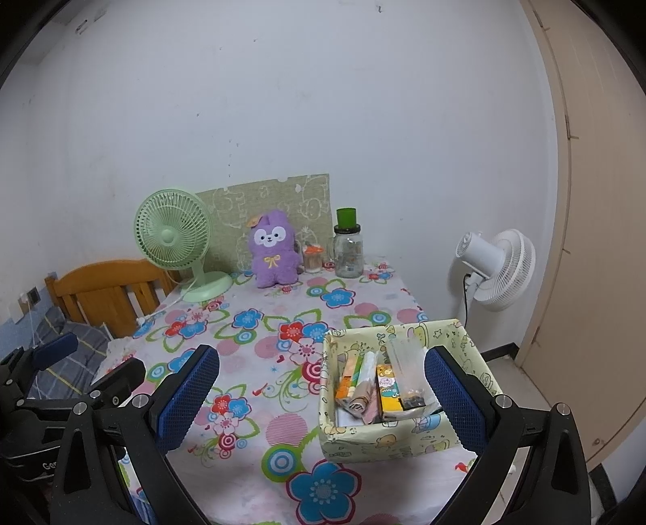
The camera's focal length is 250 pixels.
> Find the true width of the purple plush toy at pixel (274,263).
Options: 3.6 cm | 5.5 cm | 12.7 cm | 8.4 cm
12.7 cm
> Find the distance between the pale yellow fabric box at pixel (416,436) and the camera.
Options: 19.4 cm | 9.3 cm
19.4 cm
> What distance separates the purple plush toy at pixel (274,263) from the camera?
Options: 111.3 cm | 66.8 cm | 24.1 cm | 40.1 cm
66.8 cm
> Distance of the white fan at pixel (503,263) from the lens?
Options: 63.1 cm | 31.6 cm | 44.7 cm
63.1 cm
